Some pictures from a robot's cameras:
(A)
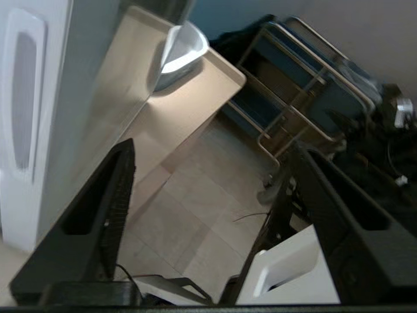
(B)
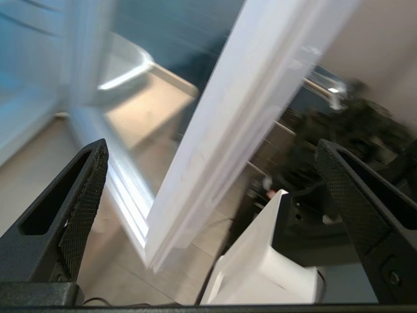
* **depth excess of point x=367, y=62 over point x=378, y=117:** 146 cm.
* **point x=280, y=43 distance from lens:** 20 cm.
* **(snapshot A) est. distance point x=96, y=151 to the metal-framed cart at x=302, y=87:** 178 cm.
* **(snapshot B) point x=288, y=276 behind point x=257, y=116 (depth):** 5 cm.
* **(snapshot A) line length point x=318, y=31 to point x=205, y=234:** 162 cm.
